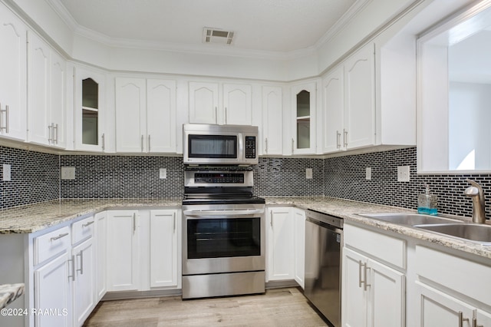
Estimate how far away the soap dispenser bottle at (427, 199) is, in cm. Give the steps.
Opposite edges: (427, 184), (427, 214)
True size ≈ 20.4 cm
Size in pixels = 214 - 184 = 30 px
Focal length ≈ 270 px
Distance from the camera = focal length × true size / size in pixels = 270 × 20.4 / 30 = 183.6 cm
